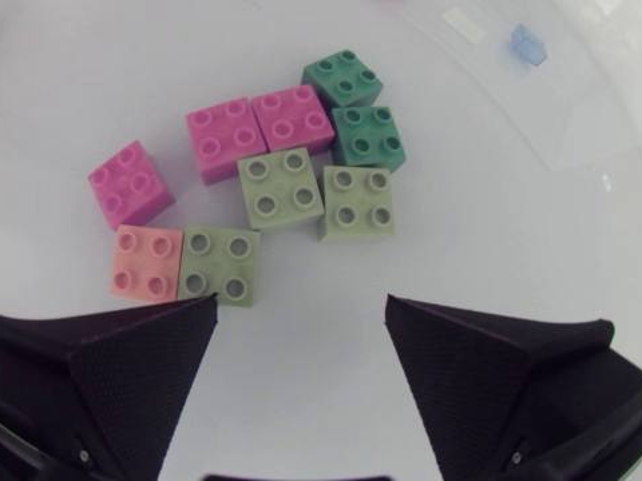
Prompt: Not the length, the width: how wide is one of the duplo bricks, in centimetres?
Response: It measures about 3cm.

